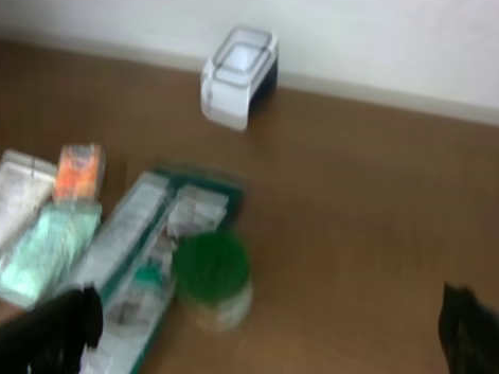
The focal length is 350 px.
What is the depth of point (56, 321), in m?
0.08
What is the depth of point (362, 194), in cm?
45.2
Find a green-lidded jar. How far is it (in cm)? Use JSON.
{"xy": [211, 264], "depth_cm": 29.2}
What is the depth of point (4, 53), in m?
0.77
